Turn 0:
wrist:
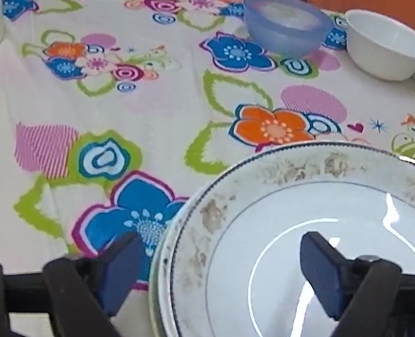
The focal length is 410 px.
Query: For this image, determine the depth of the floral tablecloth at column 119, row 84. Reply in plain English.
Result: From the viewpoint of this photo, the floral tablecloth at column 119, row 84 is 32.7 centimeters away.
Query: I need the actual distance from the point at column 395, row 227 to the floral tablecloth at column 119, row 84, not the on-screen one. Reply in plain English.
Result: distance from the point at column 395, row 227 to the floral tablecloth at column 119, row 84 is roughly 23.8 centimeters
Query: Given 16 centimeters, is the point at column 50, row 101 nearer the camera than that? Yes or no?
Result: No.
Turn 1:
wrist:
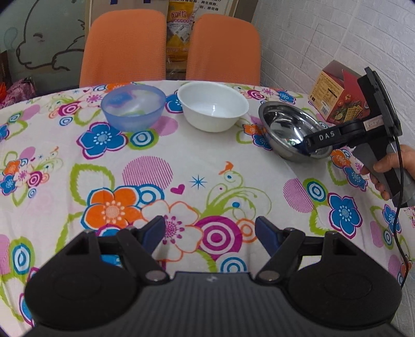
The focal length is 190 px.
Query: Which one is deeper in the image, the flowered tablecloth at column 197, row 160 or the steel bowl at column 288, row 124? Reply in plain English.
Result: Between the steel bowl at column 288, row 124 and the flowered tablecloth at column 197, row 160, the one lying at greater depth is the steel bowl.
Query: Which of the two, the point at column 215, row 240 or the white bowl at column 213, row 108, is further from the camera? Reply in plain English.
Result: Between the point at column 215, row 240 and the white bowl at column 213, row 108, the more distant from the lens is the white bowl at column 213, row 108.
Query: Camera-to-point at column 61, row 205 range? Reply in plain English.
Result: The distance from the camera to the point at column 61, row 205 is 17.0 centimeters.
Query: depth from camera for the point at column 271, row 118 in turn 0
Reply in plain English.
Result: From the lens, the point at column 271, row 118 in turn 0 is about 32.7 centimeters away.
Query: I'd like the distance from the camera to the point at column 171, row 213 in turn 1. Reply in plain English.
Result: The point at column 171, row 213 in turn 1 has a depth from the camera of 20.3 centimeters.
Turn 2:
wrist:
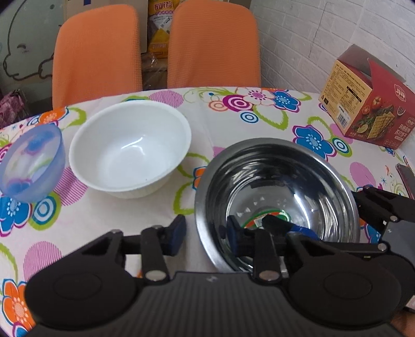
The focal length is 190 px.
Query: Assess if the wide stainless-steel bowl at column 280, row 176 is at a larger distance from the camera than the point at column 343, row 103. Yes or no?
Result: No.
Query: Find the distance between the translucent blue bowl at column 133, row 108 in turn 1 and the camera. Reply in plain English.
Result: The depth of the translucent blue bowl at column 133, row 108 in turn 1 is 29.8 centimeters.
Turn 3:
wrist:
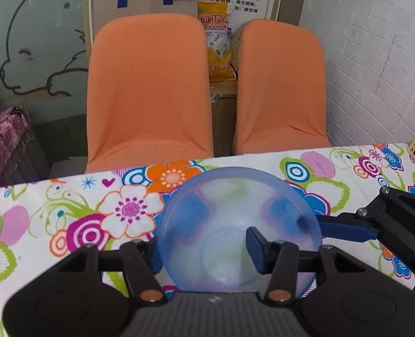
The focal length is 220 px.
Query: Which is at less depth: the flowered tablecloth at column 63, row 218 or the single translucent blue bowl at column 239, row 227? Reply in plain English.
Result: In the comparison between the flowered tablecloth at column 63, row 218 and the single translucent blue bowl at column 239, row 227, the closer to the camera is the single translucent blue bowl.
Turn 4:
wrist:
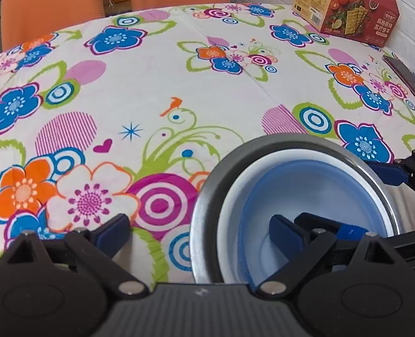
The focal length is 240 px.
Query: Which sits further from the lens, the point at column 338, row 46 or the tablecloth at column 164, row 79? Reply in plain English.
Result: Between the tablecloth at column 164, row 79 and the point at column 338, row 46, the more distant from the lens is the point at column 338, row 46.
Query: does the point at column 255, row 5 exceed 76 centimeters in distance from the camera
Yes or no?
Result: No.
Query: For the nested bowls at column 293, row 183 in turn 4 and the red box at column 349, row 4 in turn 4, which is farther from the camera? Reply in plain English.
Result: Checking the nested bowls at column 293, row 183 in turn 4 against the red box at column 349, row 4 in turn 4, the farther from the camera turns out to be the red box.
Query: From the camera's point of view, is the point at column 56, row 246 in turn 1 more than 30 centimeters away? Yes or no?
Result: No.
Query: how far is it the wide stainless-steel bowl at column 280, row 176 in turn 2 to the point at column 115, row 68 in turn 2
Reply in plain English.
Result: From the wide stainless-steel bowl at column 280, row 176 in turn 2 to the point at column 115, row 68 in turn 2 it is 63.4 centimeters.
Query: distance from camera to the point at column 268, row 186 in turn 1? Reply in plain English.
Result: Looking through the camera, the point at column 268, row 186 in turn 1 is about 25.8 centimeters away.
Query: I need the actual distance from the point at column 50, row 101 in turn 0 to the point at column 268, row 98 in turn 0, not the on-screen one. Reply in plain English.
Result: A string stretched from the point at column 50, row 101 in turn 0 to the point at column 268, row 98 in turn 0 would measure 18.3 centimeters.
